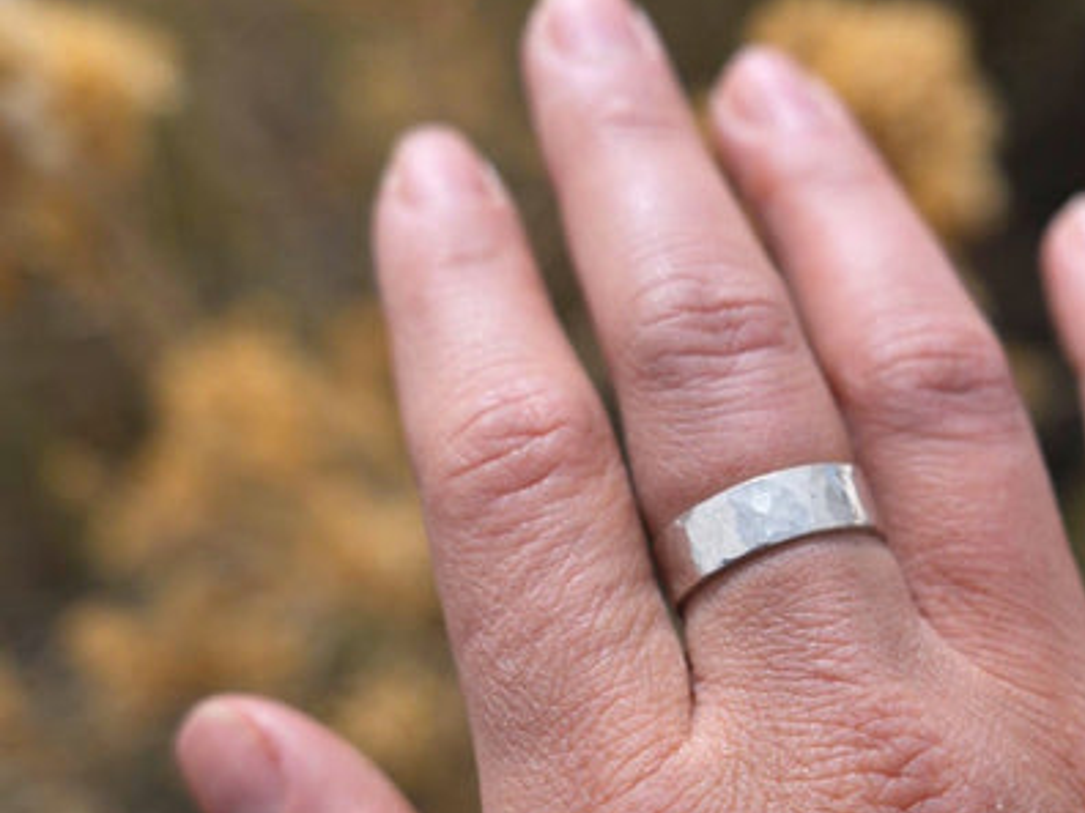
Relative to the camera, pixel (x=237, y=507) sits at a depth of 0.254 metres.
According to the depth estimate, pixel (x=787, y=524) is 0.188 metres from the camera.
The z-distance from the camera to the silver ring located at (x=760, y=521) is 0.188 metres.
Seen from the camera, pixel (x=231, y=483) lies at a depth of 0.250 metres.
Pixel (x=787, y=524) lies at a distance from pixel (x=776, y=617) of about 0.009 metres.
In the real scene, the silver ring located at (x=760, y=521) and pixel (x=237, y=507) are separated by 0.091 metres, point to point.
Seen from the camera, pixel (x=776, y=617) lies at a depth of 0.186 metres.
